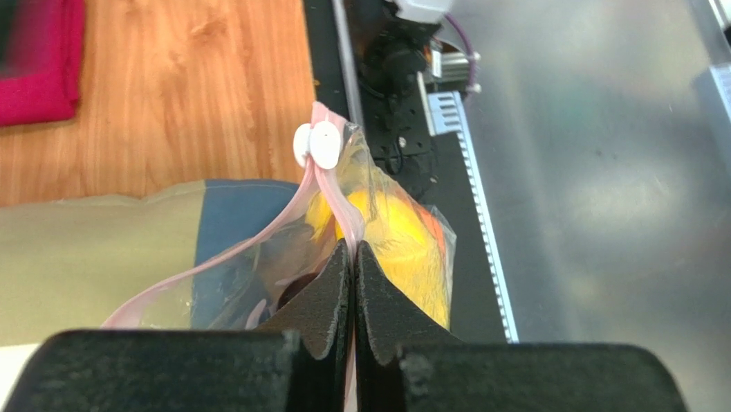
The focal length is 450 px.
Checking: how far is pixel <102, 10> from the metal sheet at pixel <613, 170>? Roughly is fine.
625 millimetres
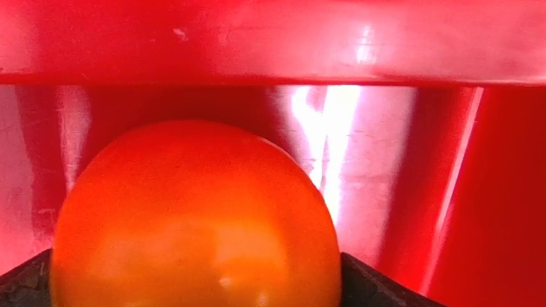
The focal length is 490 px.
Checking: how far is pixel <495, 286> from pixel <414, 190>? Roughly is fine.
38 millimetres
